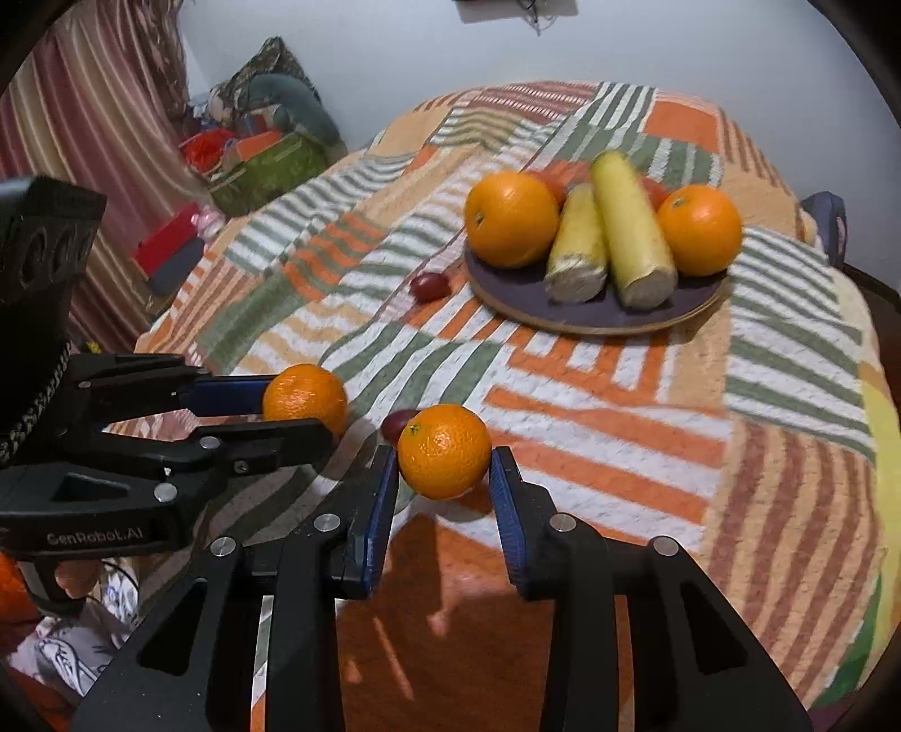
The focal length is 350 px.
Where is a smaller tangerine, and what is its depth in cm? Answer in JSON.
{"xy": [444, 451], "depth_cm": 10.8}
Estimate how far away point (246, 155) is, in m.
1.07
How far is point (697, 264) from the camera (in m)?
0.16
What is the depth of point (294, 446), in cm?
11.7
